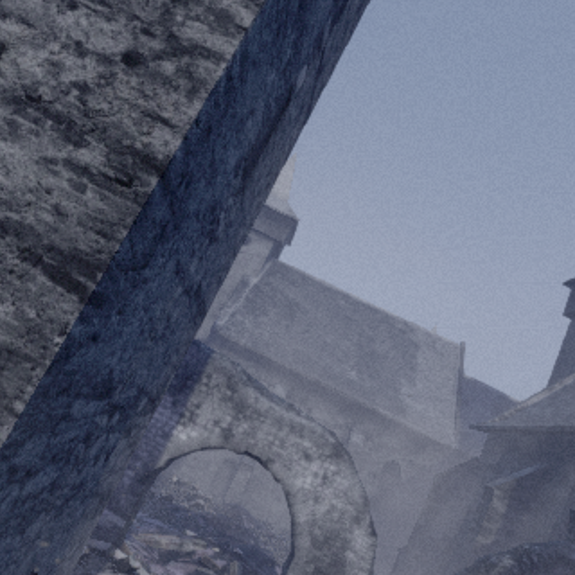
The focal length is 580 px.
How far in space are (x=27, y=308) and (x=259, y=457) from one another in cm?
880

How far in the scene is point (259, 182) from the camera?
16.6 feet

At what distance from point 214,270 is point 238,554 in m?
11.4

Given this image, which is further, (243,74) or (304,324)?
(304,324)

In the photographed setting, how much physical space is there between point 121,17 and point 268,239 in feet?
102

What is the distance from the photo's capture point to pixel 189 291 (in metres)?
4.29

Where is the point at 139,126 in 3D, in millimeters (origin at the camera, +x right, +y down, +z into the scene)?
(-657, -710, 2465)

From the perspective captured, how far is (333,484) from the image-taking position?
1038 cm

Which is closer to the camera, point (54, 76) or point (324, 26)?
point (54, 76)

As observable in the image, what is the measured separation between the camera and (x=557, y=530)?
14906 millimetres

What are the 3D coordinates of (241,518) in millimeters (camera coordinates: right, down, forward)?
(-1821, 8729, 22226)

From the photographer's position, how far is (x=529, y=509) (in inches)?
641

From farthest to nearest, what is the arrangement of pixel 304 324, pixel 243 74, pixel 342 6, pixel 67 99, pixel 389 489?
pixel 304 324
pixel 389 489
pixel 342 6
pixel 243 74
pixel 67 99

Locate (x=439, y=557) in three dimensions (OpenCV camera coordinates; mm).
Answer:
(5064, 9094, 20138)

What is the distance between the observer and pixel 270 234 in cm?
3354

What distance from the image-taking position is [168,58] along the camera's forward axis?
2551mm

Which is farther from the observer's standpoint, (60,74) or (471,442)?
(471,442)

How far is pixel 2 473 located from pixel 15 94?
5.26ft

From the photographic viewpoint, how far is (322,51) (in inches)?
198

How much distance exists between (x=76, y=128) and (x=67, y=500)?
2398mm

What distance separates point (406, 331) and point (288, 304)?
7.32 m

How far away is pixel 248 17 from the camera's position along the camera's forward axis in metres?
2.64

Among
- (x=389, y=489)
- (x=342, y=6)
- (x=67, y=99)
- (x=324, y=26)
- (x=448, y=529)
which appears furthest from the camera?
(x=389, y=489)
